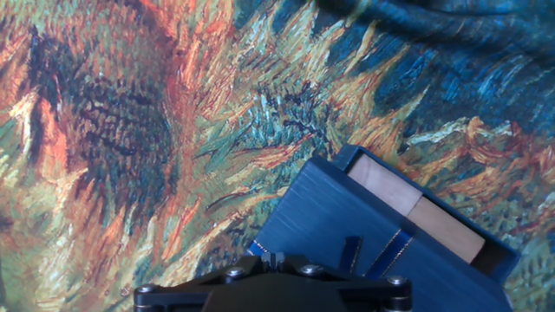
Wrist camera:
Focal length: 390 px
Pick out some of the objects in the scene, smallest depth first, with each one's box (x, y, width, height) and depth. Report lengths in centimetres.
- blue gift box: [248, 146, 271, 166], 25.9 cm
- wooden block: [348, 155, 74, 62], 29.6 cm
- wooden block: [408, 197, 77, 66], 29.8 cm

